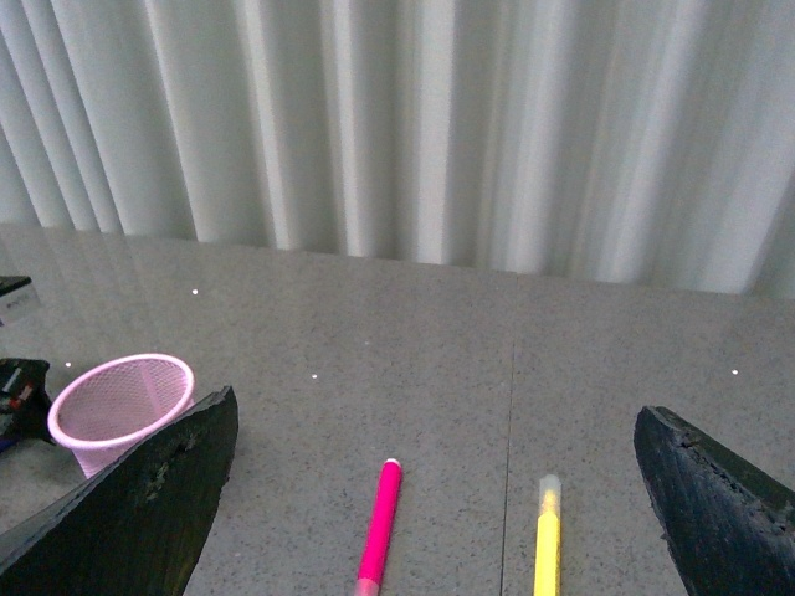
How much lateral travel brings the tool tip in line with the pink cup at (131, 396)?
To be in line with the pink cup at (131, 396), the fingertips should slide 20.8 centimetres left.

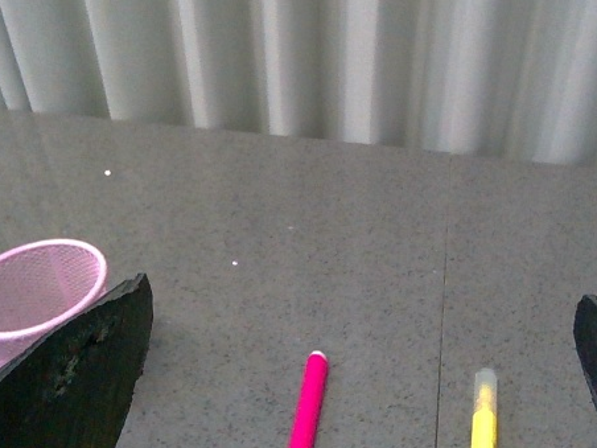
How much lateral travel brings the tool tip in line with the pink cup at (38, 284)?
To be in line with the pink cup at (38, 284), the fingertips should slide 20.7 centimetres left.

